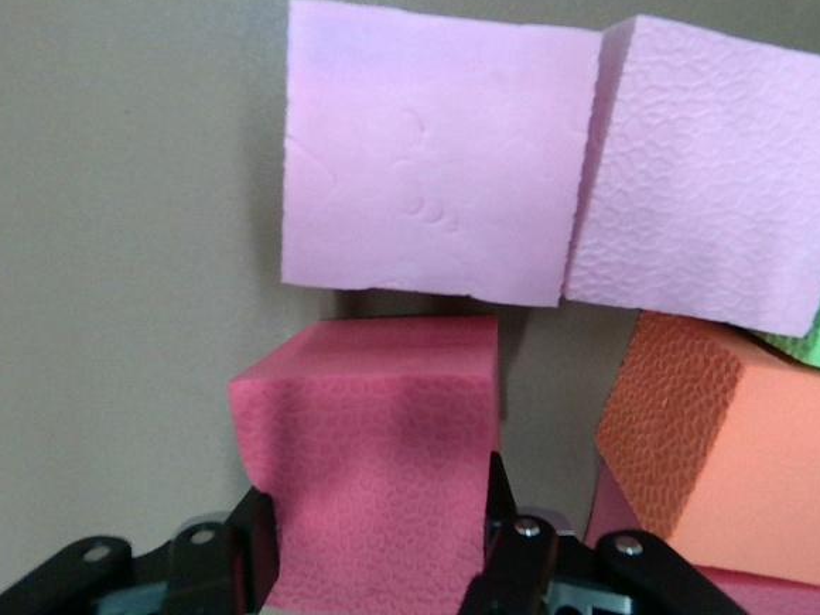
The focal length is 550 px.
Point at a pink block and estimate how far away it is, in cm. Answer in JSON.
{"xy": [727, 166], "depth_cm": 11.5}
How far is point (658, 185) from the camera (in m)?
0.116
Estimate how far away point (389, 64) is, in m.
0.109
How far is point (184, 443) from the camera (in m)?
0.201
